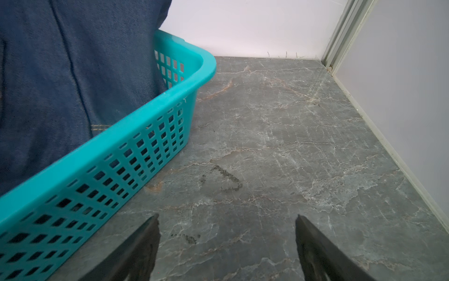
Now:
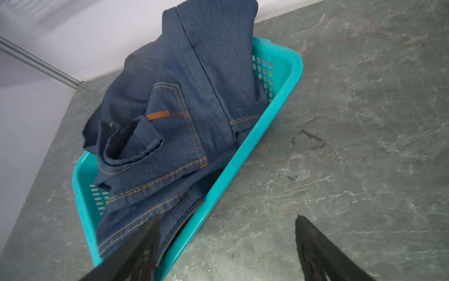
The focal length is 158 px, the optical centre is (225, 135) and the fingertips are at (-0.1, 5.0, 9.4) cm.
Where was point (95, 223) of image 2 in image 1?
out of view
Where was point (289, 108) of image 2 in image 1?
[205, 138]
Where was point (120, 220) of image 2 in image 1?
out of view
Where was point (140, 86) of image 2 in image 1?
out of view
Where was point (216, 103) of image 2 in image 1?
[71, 86]
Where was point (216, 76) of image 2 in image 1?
[85, 48]
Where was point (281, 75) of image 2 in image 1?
[190, 72]
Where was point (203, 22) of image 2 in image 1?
out of view
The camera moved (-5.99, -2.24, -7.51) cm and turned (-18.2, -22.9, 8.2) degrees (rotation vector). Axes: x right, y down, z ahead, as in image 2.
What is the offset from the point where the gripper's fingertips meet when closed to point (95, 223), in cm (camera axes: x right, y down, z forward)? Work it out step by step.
Match in image 1: out of view, so can't triangulate
Depth by eye ≈ 22.8 cm
Right of the camera ≈ -19.0 cm
Down from the camera ≈ 12.0 cm
Offset = (right, down, depth) − fingertips = (-19.0, 12.0, 22.8) − (-0.1, 5.0, 9.4) = (-18.9, 7.0, 13.4) cm
Is that point where the fingertips would close? no
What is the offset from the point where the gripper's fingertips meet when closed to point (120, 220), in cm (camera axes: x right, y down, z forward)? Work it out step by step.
Match in image 1: out of view, so can't triangulate
Depth by eye ≈ 16.6 cm
Right of the camera ≈ -11.2 cm
Down from the camera ≈ 8.4 cm
Offset = (right, down, depth) − fingertips = (-11.2, 8.4, 16.6) − (-0.1, 5.0, 9.4) = (-11.1, 3.4, 7.2) cm
Is that point where the fingertips would close? no
